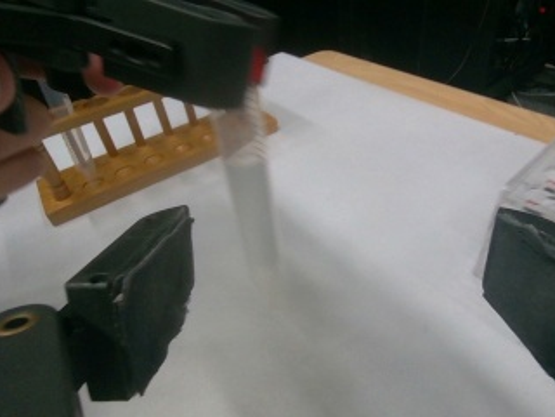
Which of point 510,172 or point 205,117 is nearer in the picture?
point 510,172

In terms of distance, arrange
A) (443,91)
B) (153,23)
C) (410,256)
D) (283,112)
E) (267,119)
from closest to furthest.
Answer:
(153,23) → (410,256) → (267,119) → (283,112) → (443,91)

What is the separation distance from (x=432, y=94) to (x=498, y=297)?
47.1cm

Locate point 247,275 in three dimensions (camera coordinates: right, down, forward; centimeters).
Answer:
(-2.1, 4.8, 27.3)

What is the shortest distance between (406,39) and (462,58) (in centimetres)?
22.2

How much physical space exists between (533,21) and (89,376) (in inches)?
83.46

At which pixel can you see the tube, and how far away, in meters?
(250, 190), 0.129 meters

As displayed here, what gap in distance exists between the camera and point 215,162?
391mm

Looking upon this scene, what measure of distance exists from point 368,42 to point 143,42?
5.333ft

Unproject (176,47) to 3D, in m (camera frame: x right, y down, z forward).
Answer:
(-0.024, -0.038, 0.091)

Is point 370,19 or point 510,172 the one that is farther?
point 370,19

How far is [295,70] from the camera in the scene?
1.839 ft

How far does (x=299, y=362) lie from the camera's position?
0.218m

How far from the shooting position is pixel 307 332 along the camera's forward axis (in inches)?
9.12

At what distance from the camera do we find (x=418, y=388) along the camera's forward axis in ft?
0.645

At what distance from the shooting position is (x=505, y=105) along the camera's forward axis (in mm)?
451

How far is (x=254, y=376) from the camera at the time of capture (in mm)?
215

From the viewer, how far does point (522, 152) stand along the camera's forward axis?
34.1cm
